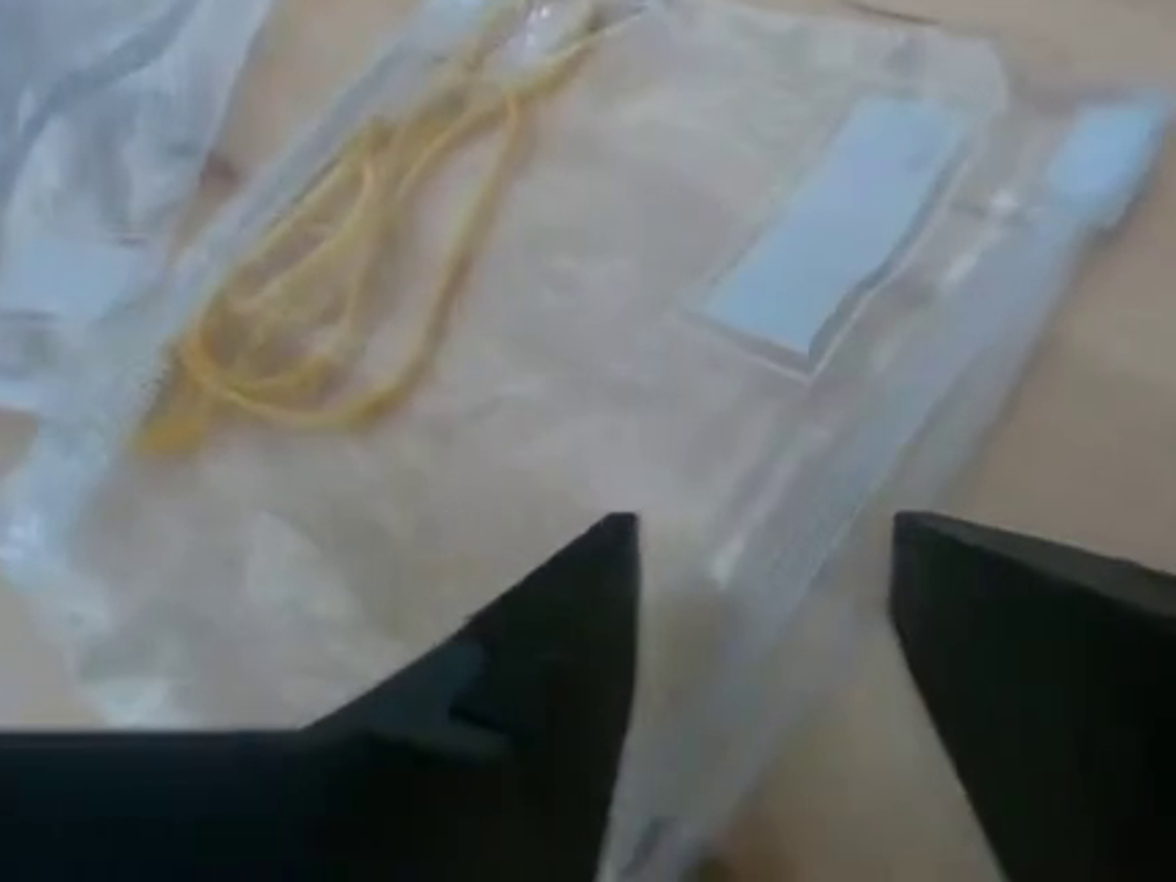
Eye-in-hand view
Tell me how far into the scene the white label @ column 815, row 264 sits, measured from the camera. No need to be exact. Tell me briefly.
Answer: The white label @ column 815, row 264 sits 13 centimeters from the camera.
In the real world, how long is the white label @ column 815, row 264? No need to be exact. Tell me briefly.
Answer: The estimate for the length of the white label @ column 815, row 264 is 4 centimeters.
